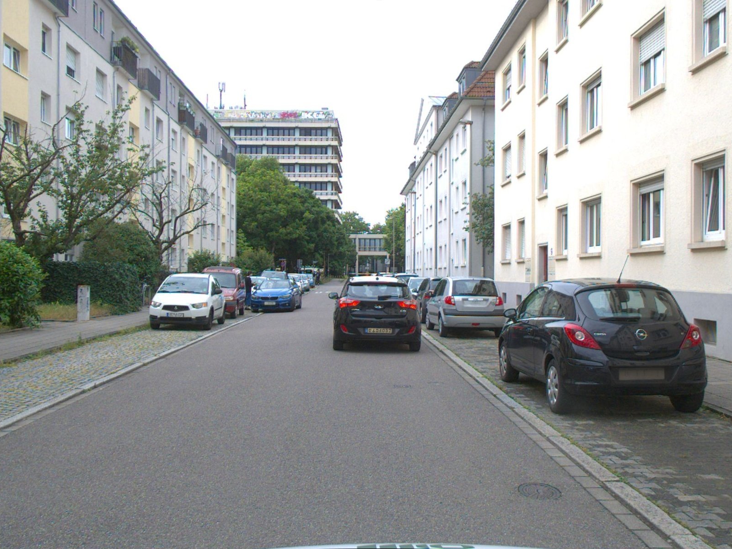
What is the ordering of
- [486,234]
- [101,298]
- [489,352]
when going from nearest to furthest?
[489,352], [101,298], [486,234]

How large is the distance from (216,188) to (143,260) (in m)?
37.6

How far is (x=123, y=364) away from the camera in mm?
13081

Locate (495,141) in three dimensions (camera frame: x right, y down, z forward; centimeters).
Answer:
(569, -557, 3240)

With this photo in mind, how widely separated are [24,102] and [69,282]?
885 cm

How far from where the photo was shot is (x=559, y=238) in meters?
22.8

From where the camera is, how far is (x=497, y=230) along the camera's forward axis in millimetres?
32123

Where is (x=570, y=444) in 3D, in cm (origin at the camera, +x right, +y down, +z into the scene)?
(189, 150, 680)

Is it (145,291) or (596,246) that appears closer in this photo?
(596,246)

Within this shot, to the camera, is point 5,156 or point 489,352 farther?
point 5,156

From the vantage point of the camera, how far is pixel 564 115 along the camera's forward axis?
2280 cm

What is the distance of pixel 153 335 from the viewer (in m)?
19.4

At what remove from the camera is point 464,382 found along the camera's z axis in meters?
10.9

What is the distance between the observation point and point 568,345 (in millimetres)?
8020

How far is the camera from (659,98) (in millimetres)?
14800

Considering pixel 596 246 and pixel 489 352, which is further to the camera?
pixel 596 246

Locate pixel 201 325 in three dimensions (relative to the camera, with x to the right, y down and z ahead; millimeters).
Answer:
(-4544, 1343, 20450)

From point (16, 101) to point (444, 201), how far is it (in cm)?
2854

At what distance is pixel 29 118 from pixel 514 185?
771 inches

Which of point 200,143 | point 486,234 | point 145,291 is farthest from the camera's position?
point 200,143

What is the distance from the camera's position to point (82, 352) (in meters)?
15.3

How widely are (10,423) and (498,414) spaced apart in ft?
17.5

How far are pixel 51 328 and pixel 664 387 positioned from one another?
16.3 meters
